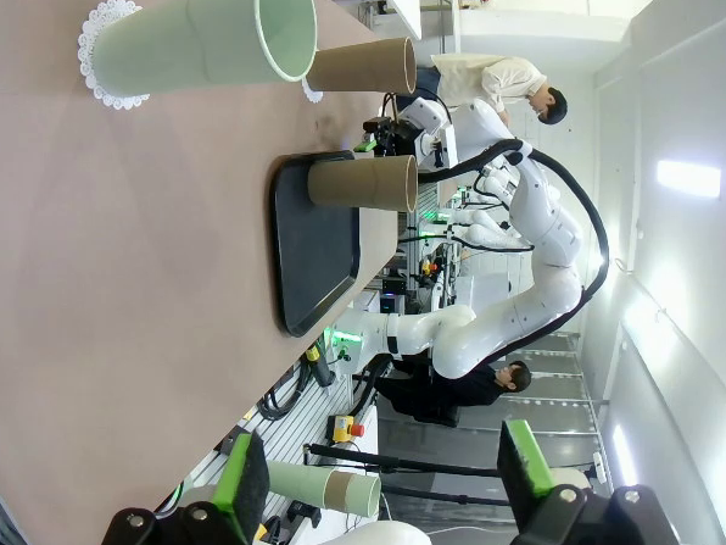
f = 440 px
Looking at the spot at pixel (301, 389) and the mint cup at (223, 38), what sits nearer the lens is the mint cup at (223, 38).
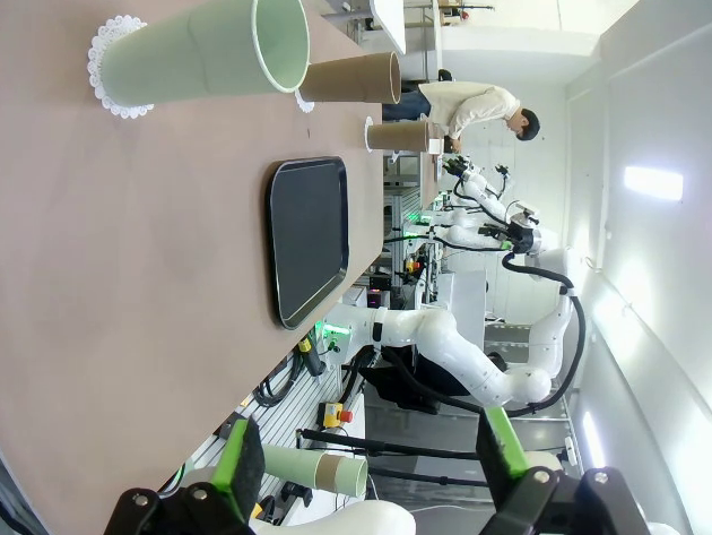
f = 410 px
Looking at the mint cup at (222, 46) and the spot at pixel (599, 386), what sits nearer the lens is the mint cup at (222, 46).
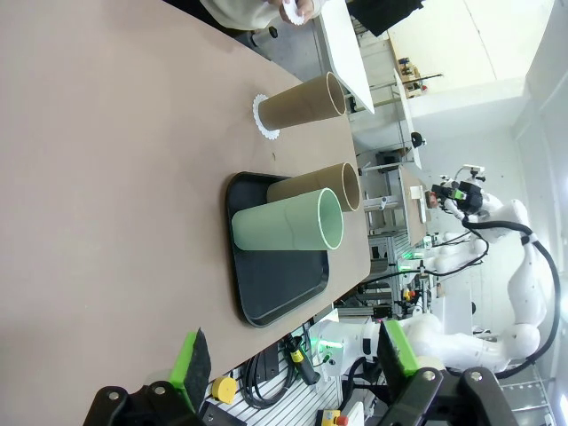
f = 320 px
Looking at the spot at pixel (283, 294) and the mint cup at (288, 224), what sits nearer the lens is the mint cup at (288, 224).
